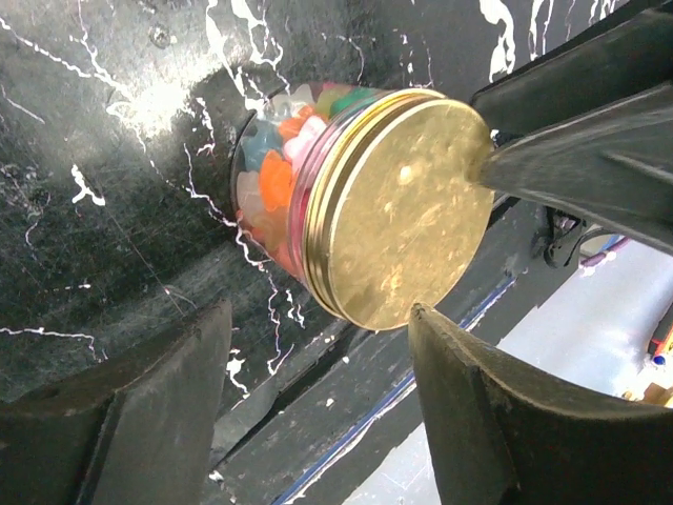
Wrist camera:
(1) does the jar fall within 8 cm of gripper tips
Solution: Yes
(2) Along the line the hand is pointing, how far ahead of the fingertips does the gold lid lie? Roughly is fine.
Solution: 2 cm
(3) Are the gripper and the gold lid aligned to within 1.9 cm?
Solution: No
